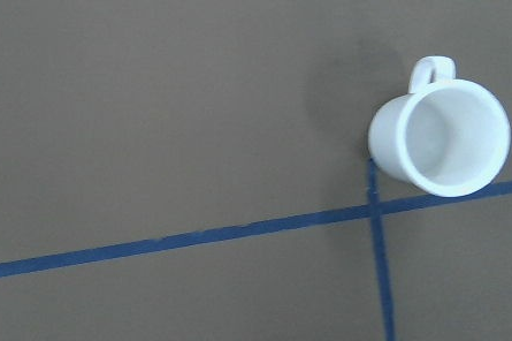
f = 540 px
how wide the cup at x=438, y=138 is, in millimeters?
Something like 82 mm.
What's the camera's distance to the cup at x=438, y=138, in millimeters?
About 413 mm.
